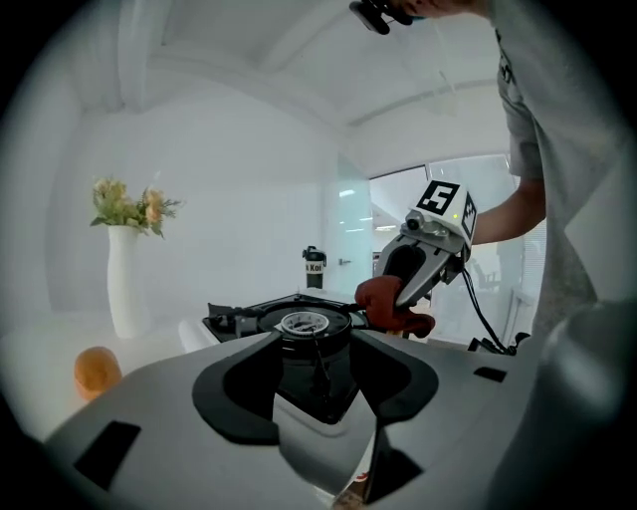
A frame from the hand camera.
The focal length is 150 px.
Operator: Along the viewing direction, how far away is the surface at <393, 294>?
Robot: Its depth is about 16.8 centimetres.
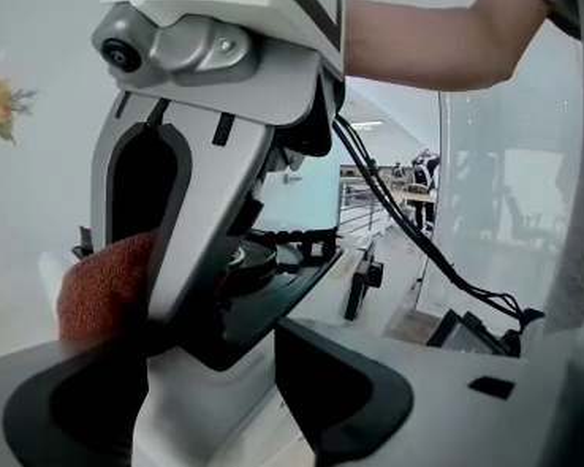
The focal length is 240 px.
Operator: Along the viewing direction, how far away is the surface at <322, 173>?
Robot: Its depth is about 209.8 centimetres.
